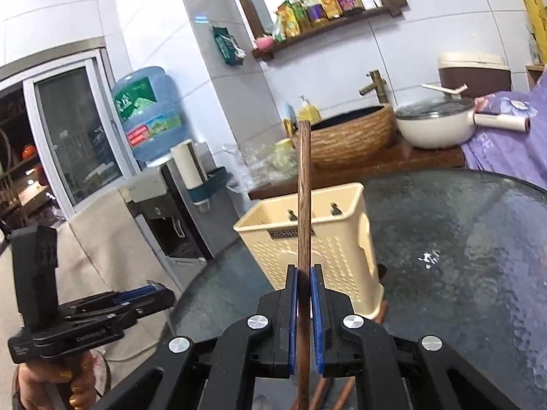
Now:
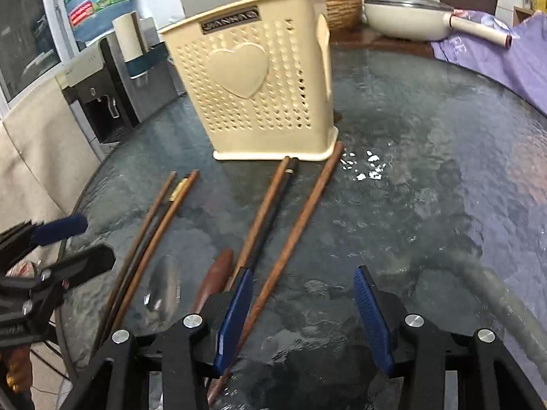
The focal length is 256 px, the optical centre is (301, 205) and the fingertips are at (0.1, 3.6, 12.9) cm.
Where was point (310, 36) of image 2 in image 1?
[353, 245]
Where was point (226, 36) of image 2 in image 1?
[290, 243]
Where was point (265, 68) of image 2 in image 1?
[323, 265]
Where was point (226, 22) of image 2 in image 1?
[289, 234]
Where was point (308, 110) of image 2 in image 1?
[357, 290]
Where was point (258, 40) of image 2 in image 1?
[315, 248]
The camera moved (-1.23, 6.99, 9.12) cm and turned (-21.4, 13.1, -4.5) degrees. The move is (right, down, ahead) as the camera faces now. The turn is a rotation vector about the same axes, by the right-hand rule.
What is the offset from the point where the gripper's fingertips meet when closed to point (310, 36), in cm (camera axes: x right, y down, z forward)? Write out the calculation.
Same point in image 1: (353, 245)
Lens distortion: too large to triangulate
Depth by eye: about 15.4 cm
Right of the camera: about 0.6 cm
Down from the camera: about -12.1 cm
Offset = (right, down, depth) - fingertips = (0.6, -12.1, 15.4) - (0.1, 3.6, 12.9) = (0.5, -15.7, 2.5) cm
Would closing now pinch that exact spot? no
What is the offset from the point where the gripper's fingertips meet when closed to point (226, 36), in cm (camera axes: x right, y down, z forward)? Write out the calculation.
Same point in image 1: (290, 243)
Lens distortion: too large to triangulate
Depth by eye: about 16.1 cm
Right of the camera: about -5.8 cm
Down from the camera: about -13.2 cm
Offset = (right, down, depth) - fingertips = (-5.8, -13.2, 16.1) - (0.1, 3.6, 12.9) = (-5.9, -16.8, 3.2) cm
Would closing now pinch that exact spot? no
